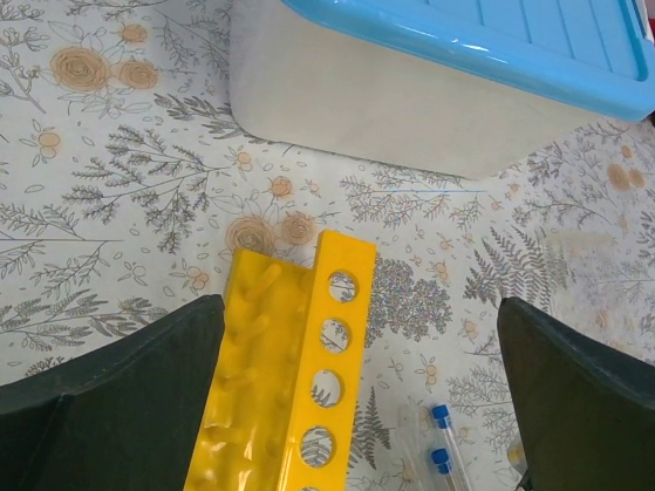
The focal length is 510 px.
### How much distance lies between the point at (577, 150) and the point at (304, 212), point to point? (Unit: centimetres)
Around 38.9 cm.

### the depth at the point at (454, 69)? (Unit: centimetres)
Around 32.3 cm.

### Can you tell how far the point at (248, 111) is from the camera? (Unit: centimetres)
Around 40.2 cm.

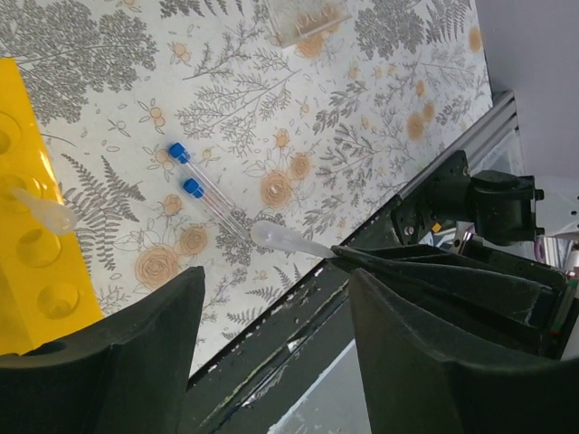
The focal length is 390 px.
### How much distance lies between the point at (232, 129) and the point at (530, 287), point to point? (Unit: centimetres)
Around 28.1 cm.

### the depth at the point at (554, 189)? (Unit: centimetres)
Around 45.7 cm.

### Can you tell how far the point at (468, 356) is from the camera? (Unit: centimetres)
Around 6.4 cm.

